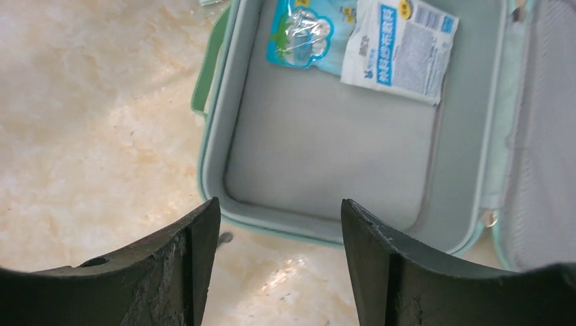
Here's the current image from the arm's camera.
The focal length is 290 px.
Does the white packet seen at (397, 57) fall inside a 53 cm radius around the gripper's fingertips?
yes
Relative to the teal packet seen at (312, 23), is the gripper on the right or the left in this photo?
left
